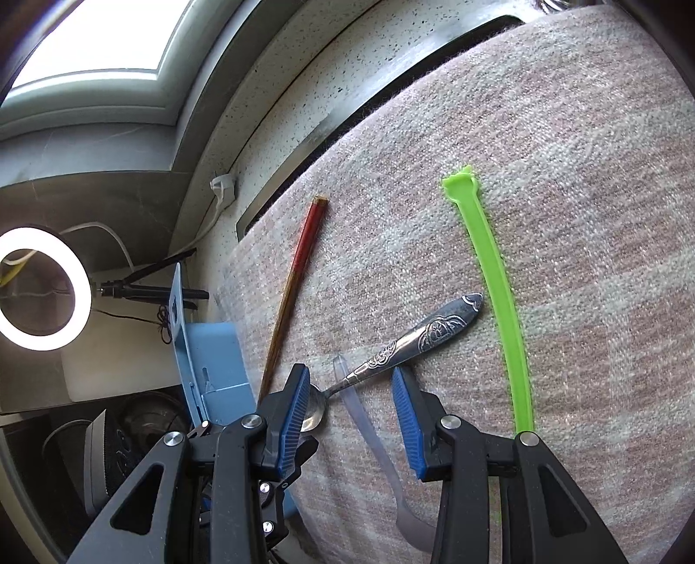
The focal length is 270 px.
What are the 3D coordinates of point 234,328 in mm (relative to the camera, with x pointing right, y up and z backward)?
(-123, -28, -270)

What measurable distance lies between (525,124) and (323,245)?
0.118m

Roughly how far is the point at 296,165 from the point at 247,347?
171 mm

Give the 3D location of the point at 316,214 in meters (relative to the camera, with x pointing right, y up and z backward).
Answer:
(-0.018, 0.048, -0.143)

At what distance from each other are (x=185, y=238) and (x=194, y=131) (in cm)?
27.0

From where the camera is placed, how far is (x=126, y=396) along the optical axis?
0.396m

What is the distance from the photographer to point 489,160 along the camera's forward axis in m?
0.078

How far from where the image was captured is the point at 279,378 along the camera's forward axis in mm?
201

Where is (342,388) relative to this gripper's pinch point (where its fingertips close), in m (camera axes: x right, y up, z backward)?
(-0.005, -0.013, -0.018)

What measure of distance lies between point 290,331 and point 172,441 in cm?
12.3

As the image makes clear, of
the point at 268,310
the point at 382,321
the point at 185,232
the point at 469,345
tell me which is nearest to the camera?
the point at 469,345

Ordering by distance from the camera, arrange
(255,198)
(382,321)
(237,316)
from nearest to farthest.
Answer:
(382,321)
(237,316)
(255,198)

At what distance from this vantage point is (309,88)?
194 millimetres

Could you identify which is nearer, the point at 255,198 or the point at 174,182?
the point at 255,198

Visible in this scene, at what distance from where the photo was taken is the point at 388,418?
0.421 feet

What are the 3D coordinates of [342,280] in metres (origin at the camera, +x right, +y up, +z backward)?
(-0.003, 0.011, -0.140)

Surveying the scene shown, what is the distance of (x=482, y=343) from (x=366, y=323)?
0.058m

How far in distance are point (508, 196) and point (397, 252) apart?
5.3 centimetres

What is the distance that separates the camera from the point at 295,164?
0.210 metres

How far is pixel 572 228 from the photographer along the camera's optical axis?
0.062 metres

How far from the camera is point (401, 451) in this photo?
124 mm

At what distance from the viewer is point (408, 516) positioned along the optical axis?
4.84 inches

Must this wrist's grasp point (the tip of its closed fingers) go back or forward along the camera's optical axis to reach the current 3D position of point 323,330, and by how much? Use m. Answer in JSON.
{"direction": "forward", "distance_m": 0.027}

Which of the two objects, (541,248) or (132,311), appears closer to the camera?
(541,248)

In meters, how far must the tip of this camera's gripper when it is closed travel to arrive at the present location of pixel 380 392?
0.018

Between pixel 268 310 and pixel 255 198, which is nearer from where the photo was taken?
pixel 268 310

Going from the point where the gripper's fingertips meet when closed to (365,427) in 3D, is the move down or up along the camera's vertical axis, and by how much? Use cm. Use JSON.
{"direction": "down", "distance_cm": 3.5}
